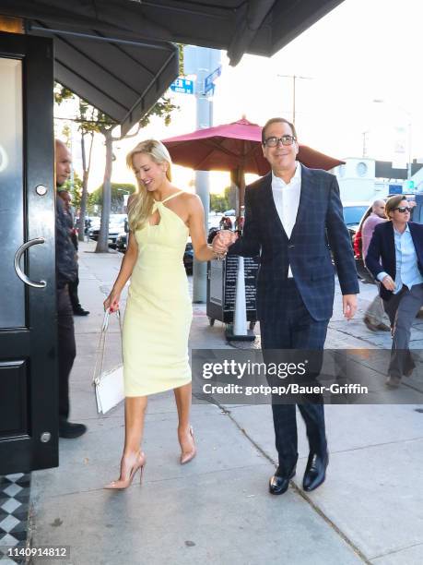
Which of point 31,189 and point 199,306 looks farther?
point 199,306

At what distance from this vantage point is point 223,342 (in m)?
6.52

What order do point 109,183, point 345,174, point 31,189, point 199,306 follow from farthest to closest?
1. point 345,174
2. point 109,183
3. point 199,306
4. point 31,189

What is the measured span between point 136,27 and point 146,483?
293cm

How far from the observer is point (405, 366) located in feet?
16.3

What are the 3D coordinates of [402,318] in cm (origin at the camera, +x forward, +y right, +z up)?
(484, 171, -33)

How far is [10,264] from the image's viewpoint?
2.87 meters

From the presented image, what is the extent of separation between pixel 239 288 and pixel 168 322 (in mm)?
3597

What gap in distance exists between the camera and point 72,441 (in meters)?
3.64

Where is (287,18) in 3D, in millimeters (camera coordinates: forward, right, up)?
(3518, 492, 1719)

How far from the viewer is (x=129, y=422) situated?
3.04 meters

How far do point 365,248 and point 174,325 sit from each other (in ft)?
16.8

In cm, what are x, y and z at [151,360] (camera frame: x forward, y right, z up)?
(304, -34, -44)

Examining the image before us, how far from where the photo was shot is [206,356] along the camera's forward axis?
233 inches

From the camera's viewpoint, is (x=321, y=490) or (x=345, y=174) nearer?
(x=321, y=490)

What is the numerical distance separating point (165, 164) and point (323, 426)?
171 centimetres

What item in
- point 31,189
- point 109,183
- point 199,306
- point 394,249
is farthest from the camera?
point 109,183

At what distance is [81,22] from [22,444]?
8.80ft

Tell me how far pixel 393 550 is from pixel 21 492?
6.39ft

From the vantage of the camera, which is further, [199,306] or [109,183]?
[109,183]

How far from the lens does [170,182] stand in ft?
10.4

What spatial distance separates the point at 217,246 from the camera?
9.70 feet

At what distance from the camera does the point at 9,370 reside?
2.83m
